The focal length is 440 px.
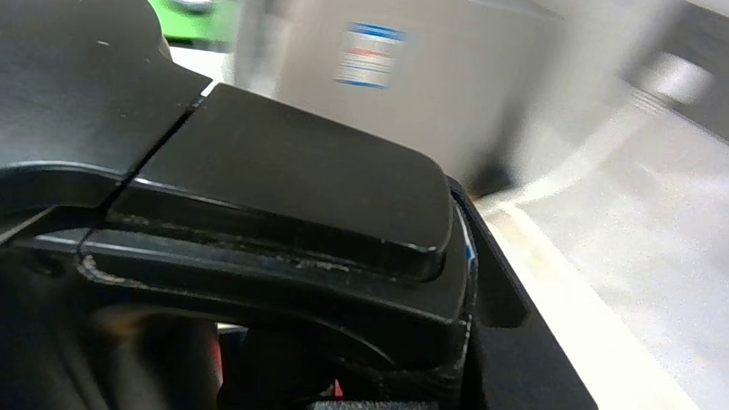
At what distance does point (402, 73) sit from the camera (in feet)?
1.753

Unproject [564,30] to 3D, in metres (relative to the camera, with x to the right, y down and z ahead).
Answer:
(0.263, -0.230, 0.583)

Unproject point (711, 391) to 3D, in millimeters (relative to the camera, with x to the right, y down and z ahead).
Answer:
(345, 185, 443)

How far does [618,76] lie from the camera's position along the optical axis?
51.9cm

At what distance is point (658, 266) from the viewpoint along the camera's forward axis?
48.3 cm

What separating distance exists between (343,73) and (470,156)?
0.282 metres

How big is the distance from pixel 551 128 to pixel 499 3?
0.180 meters

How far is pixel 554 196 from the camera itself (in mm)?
596

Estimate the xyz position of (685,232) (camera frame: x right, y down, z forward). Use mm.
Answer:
(332, 28, 460)

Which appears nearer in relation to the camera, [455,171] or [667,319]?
[667,319]

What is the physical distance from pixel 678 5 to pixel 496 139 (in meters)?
0.276

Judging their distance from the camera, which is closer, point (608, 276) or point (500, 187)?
point (608, 276)

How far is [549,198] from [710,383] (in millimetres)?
262

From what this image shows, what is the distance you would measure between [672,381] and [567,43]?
0.419 meters

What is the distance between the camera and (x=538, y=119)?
0.624 metres

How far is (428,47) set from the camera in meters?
0.531

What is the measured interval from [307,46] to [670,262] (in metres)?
0.446

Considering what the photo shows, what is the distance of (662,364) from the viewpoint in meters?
0.482

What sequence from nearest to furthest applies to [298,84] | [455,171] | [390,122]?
[298,84], [390,122], [455,171]

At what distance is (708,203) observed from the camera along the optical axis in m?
0.442

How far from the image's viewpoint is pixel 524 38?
600 mm

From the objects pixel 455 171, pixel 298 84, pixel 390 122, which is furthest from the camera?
pixel 455 171

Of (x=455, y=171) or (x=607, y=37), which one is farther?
(x=455, y=171)
